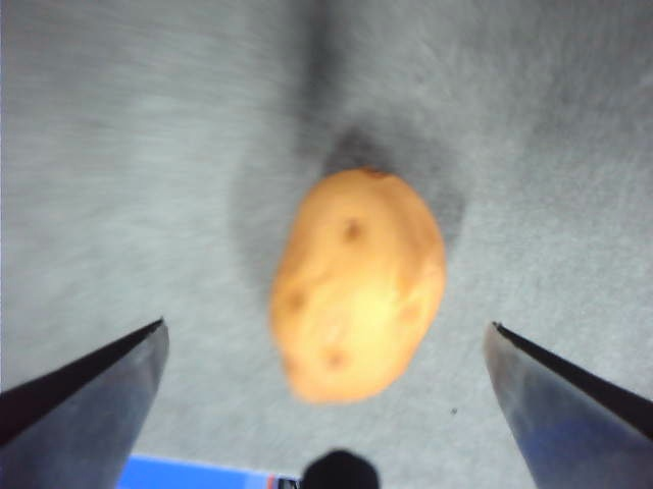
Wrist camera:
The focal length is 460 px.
I want the depth gap: how far behind the spot at pixel (321, 381) is the spot at pixel (285, 404) (inches)?
=> Approx. 2.8 inches.
I want the depth gap: how far behind the spot at pixel (85, 456) is the spot at pixel (496, 426) (inches)?
=> Approx. 6.0 inches.
Find the depth of the spot at pixel (413, 64). (in inches)
=> Approx. 7.4 inches.
